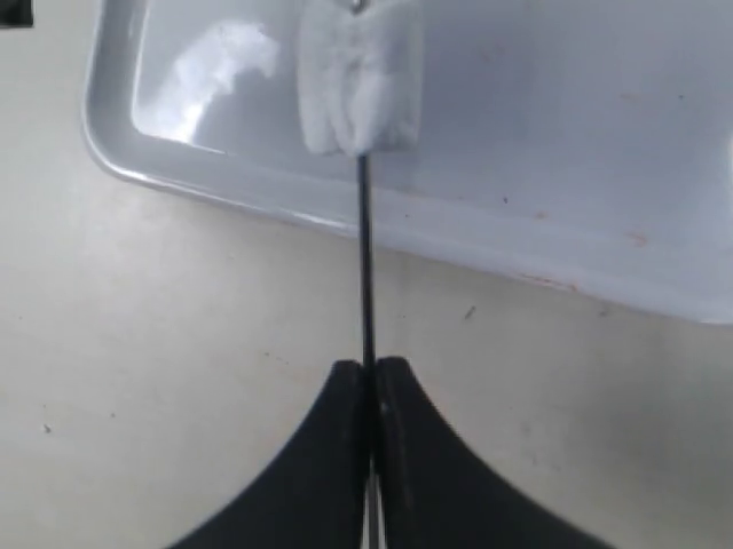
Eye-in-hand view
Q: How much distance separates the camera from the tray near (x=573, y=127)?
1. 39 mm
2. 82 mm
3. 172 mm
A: 3.
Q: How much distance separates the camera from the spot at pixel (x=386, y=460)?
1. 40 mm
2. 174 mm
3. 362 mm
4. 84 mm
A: 4.
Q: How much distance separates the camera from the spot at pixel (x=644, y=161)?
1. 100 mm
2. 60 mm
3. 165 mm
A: 3.
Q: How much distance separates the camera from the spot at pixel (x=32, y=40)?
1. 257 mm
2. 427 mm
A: 1.
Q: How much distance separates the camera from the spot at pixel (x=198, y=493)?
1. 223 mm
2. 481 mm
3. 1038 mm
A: 1.
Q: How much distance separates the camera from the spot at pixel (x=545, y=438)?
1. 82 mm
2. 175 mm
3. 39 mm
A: 2.
